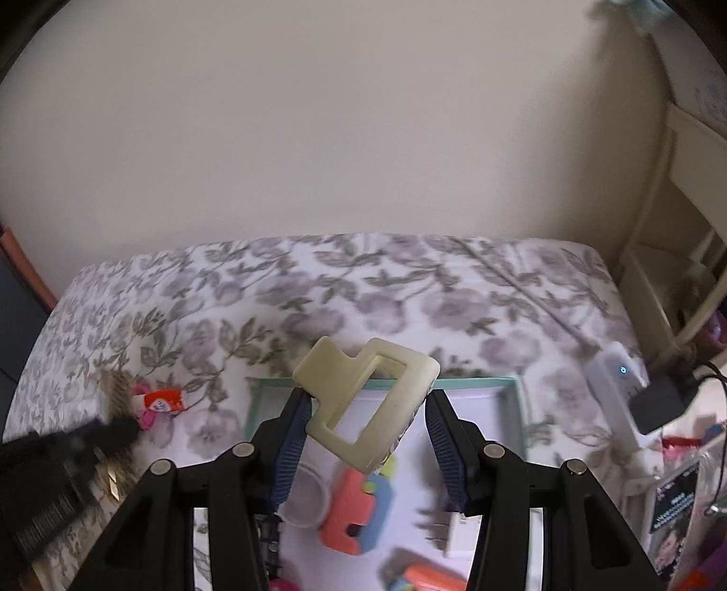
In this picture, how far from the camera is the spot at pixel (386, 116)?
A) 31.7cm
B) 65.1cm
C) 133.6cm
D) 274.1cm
A
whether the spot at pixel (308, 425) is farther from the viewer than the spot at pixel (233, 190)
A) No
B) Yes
A
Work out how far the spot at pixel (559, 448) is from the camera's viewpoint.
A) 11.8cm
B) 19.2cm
B
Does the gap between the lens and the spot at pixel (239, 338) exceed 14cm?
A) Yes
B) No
A
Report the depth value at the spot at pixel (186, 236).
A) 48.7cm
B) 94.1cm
A
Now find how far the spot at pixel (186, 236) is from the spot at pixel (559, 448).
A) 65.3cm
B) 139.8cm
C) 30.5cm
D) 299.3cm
A
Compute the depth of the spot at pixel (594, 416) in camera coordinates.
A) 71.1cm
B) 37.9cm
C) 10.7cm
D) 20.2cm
D
